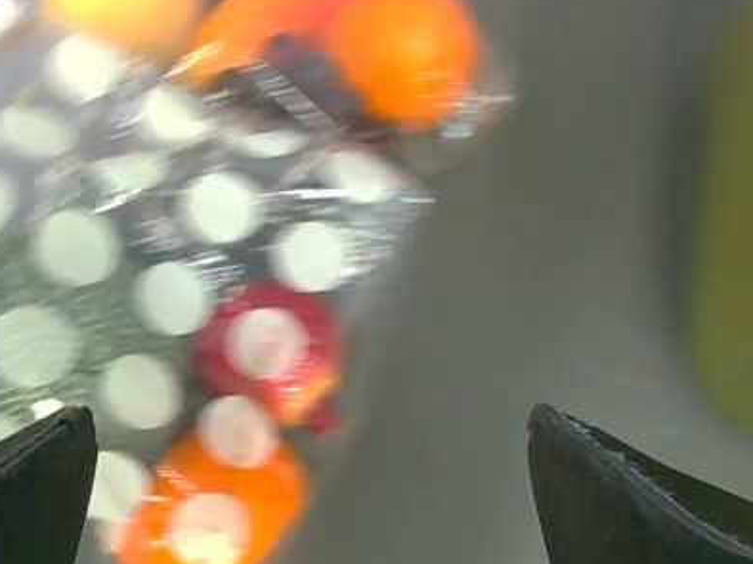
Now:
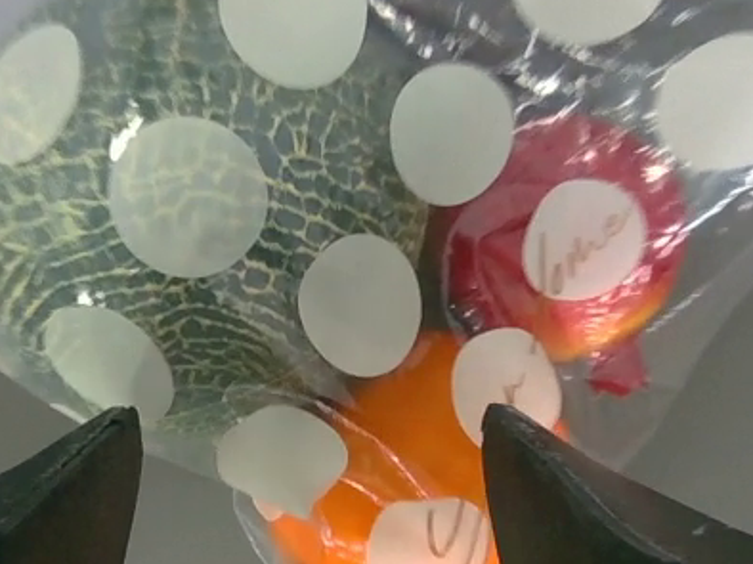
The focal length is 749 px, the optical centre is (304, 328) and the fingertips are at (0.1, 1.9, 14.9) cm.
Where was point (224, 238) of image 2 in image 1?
[57, 362]
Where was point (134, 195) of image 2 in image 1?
[4, 348]
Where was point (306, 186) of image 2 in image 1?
[100, 332]
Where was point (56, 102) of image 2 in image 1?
out of view
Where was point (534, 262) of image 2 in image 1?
[238, 358]
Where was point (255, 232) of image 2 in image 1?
[67, 357]
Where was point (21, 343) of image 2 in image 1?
out of view
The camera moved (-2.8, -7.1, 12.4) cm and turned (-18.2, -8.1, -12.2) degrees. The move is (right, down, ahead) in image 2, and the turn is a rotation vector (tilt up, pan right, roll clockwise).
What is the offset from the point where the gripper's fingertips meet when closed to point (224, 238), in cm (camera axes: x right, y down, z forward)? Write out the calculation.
Match in image 1: (57, 362)
Lens distortion: small
Corrected for the turn = (57, 362) rotated by (18.2, 8.1, 12.2) degrees = (185, 80)
Shift in y = 80 - 238 = -158 px
Pixels from centre = 80 - 328 = -248 px
Depth = (focal length * move down - pixels from centre * move ahead) / shift = (749 * (-7.1) - (-248) * 12.4) / (-158) = (-5317.9 - (-3075.2)) / (-158) = -2242.7 / (-158) = 14.2 cm
Right of the camera = (x - centre x) * depth / focal length = (224 - 304) * 14.2 / 749 = -1.5 cm
Down from the camera = (y - centre y) * depth / focal length = (238 - 328) * 14.2 / 749 = -1.7 cm
From the fingertips = (right, down, depth) - fingertips = (-1.5, -1.7, 14.2) - (0.1, 1.9, 14.9) = (-1.6, -3.6, -0.7) cm
Between the fingers? no
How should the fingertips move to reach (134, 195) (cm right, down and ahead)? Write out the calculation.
Match in image 1: (4, 348)
Lens distortion: small
Corrected for the turn = (4, 348) rotated by (18.2, 8.1, 12.2) degrees = (136, 55)
Shift in y = 55 - 195 = -140 px
Pixels from centre = 55 - 328 = -273 px
Depth = (focal length * move down - pixels from centre * move ahead) / shift = (749 * (-7.1) - (-273) * 12.4) / (-140) = (-5317.9 - (-3385.2)) / (-140) = -1932.7 / (-140) = 13.8 cm
Right of the camera = (x - centre x) * depth / focal length = (134 - 304) * 13.8 / 749 = -3.1 cm
Down from the camera = (y - centre y) * depth / focal length = (195 - 328) * 13.8 / 749 = -2.5 cm
From the fingertips = (right, down, depth) - fingertips = (-3.1, -2.5, 13.8) - (0.1, 1.9, 14.9) = (-3.2, -4.4, -1.1) cm
Between the fingers? no
